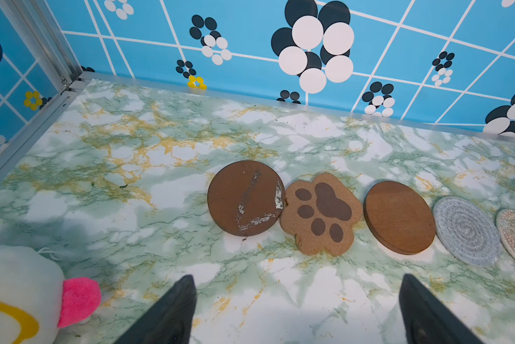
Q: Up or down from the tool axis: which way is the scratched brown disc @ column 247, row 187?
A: Down
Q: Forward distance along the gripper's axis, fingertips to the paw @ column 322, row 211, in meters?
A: About 0.221 meters
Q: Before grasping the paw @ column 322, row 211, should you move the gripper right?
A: Yep
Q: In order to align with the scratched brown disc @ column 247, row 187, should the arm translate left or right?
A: Left
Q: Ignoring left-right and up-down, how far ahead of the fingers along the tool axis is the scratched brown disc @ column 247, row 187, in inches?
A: About 9.3 inches
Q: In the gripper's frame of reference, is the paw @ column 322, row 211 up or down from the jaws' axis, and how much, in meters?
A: 0.149 meters down
